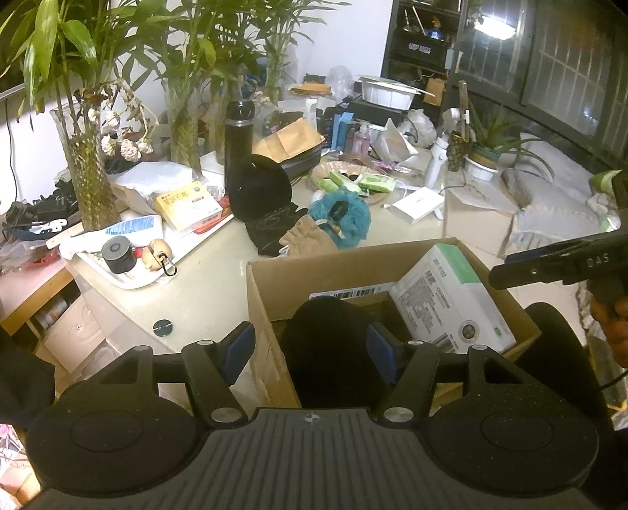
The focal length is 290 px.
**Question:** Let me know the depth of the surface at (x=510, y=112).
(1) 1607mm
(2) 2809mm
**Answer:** 1

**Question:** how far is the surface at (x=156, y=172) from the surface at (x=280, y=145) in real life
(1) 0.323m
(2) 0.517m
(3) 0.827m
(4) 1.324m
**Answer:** 1

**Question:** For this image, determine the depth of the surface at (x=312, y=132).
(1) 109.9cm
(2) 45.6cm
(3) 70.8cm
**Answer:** 3

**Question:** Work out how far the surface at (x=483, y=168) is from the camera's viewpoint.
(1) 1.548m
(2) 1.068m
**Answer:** 1

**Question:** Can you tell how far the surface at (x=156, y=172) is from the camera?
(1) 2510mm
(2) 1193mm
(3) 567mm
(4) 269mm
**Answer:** 3

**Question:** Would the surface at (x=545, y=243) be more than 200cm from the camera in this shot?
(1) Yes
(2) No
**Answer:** 2

